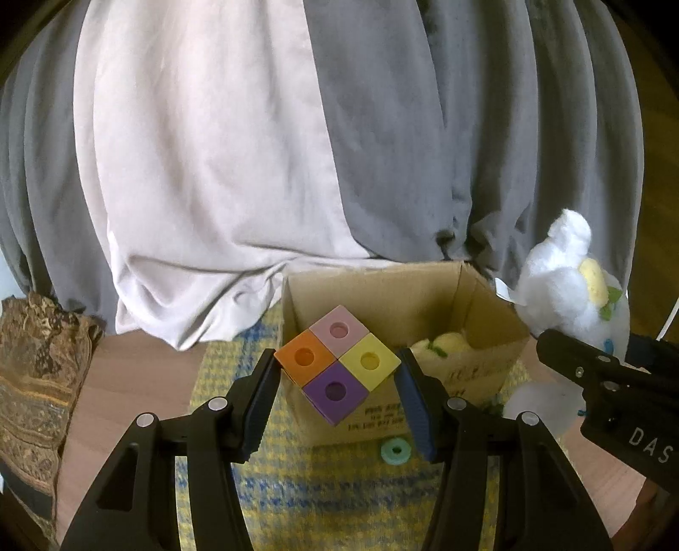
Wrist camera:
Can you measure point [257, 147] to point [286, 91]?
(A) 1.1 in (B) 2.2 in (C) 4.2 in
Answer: C
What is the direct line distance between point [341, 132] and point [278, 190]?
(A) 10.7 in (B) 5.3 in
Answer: B
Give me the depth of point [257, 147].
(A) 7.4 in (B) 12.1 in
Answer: B
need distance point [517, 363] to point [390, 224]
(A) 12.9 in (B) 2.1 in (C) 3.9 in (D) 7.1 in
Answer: A
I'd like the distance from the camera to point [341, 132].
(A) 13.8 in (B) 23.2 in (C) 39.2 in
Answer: A
